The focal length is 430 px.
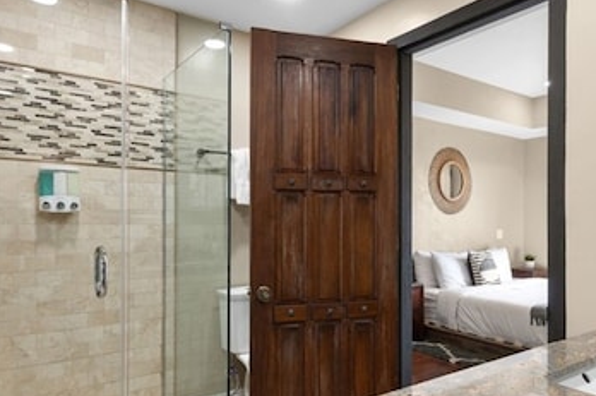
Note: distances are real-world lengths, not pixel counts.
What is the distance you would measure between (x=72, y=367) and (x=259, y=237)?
1205mm

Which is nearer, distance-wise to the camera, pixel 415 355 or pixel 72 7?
pixel 72 7

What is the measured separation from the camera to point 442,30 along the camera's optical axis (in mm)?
2155

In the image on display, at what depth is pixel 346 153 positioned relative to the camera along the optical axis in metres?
2.20

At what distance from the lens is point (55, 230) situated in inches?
85.5

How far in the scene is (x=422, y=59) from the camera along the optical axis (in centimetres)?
411

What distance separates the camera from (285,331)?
2.06 metres

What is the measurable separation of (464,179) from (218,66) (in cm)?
403

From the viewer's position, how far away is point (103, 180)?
232cm

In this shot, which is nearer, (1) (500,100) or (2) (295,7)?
(2) (295,7)

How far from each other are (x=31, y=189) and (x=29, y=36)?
2.48 feet

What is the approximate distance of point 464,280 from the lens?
4.65 metres

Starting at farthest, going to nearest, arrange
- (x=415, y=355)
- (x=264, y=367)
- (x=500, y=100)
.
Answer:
(x=500, y=100) > (x=415, y=355) > (x=264, y=367)

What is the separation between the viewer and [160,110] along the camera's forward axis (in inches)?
99.5

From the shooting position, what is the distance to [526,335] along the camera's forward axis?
142 inches

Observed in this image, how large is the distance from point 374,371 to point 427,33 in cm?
174

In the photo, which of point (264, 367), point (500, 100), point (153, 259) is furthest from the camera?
point (500, 100)

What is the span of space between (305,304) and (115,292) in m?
1.03

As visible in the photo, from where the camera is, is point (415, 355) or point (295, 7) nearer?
point (295, 7)

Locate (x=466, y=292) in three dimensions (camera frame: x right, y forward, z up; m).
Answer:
(1.65, 4.18, -0.93)

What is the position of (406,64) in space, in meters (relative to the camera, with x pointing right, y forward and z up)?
(0.60, 2.42, 0.73)

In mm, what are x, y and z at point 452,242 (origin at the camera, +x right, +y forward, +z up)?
(1896, 5253, -562)

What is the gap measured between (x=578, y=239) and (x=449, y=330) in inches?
115
